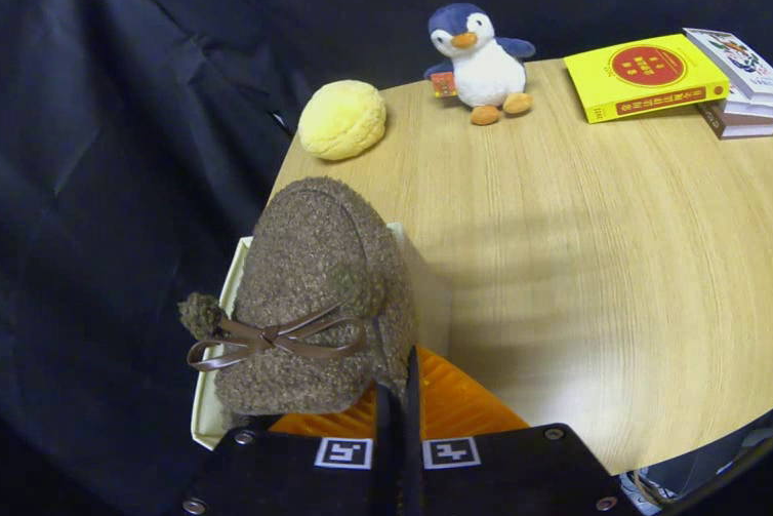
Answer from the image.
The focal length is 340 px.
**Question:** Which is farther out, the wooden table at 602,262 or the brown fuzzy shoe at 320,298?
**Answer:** The wooden table

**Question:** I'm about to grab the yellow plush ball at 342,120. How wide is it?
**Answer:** About 5.9 in

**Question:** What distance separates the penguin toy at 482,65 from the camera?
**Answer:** About 18.3 in

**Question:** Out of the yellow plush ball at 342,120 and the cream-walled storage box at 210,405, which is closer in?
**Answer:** The cream-walled storage box

